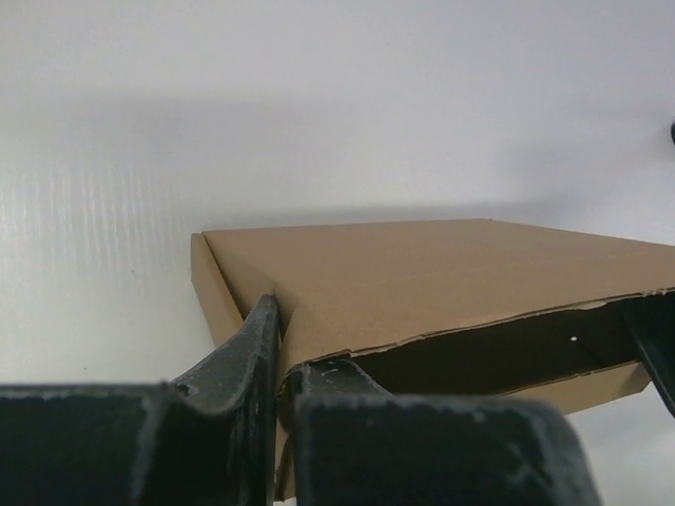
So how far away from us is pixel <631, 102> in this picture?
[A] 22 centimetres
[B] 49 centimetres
B
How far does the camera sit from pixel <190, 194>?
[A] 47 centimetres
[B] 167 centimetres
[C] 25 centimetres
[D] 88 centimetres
C
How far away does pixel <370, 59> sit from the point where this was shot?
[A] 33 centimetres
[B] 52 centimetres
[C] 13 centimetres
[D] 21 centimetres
A
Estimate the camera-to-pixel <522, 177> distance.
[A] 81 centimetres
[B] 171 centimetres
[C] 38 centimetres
C
